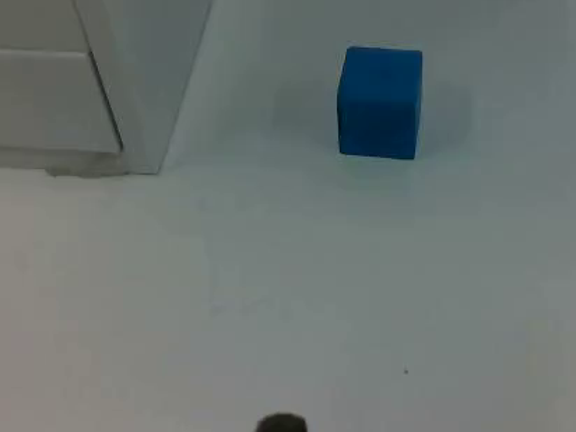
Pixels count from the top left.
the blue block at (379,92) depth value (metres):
0.506
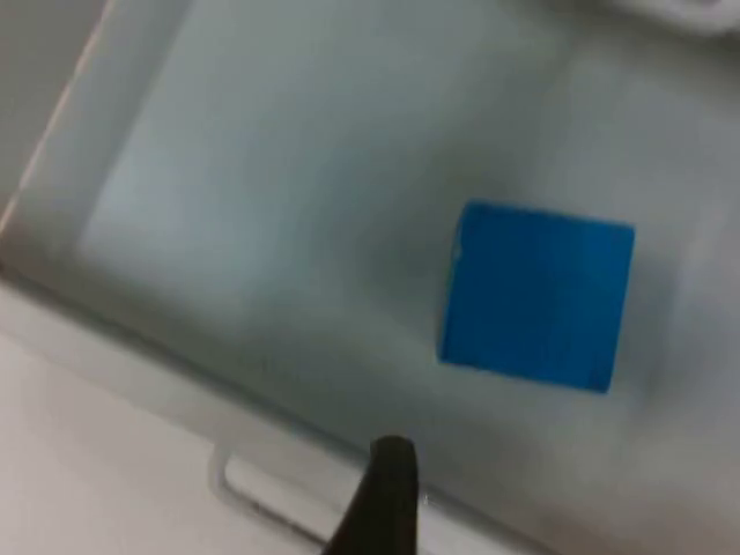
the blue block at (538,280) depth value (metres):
0.204
